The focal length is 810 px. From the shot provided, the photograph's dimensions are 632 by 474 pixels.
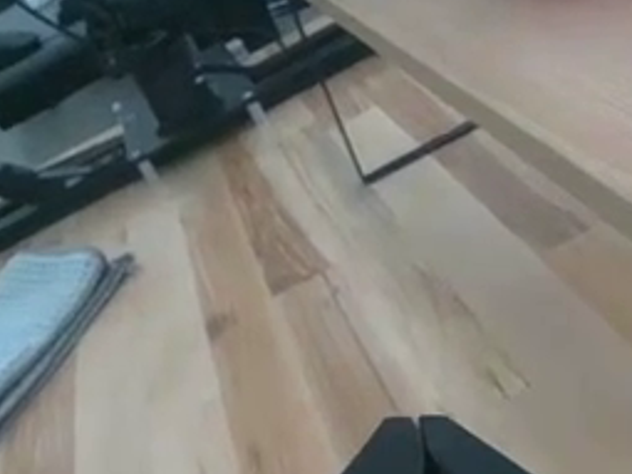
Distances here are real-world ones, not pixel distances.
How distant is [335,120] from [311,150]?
0.128 feet

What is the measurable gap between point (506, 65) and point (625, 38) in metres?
0.033

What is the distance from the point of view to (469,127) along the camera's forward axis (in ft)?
1.762

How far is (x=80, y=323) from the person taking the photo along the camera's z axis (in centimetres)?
54.0

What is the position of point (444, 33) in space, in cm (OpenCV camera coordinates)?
(4.3, -6.8, 27.5)

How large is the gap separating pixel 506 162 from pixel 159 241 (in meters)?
0.264

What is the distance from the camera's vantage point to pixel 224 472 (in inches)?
14.44

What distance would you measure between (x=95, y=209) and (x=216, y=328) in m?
0.287

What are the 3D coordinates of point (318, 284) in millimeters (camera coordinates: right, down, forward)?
(2, 28, 466)

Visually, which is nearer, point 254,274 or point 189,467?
point 189,467

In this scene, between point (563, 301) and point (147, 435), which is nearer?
point (563, 301)

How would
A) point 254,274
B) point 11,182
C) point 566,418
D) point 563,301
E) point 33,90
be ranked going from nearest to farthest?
point 566,418
point 563,301
point 254,274
point 11,182
point 33,90

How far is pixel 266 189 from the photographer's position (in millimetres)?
599

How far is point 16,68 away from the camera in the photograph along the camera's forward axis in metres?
1.035

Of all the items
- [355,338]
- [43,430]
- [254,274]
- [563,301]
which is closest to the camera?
[563,301]

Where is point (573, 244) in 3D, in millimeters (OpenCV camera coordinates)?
(128, 4, 397)

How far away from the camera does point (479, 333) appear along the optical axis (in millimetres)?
373

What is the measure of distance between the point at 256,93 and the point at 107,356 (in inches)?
12.34

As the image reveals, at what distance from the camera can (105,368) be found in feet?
1.599

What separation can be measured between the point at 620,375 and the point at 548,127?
0.159m

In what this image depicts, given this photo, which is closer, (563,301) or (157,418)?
(563,301)

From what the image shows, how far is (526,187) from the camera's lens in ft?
1.493

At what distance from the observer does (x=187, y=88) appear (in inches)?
28.43
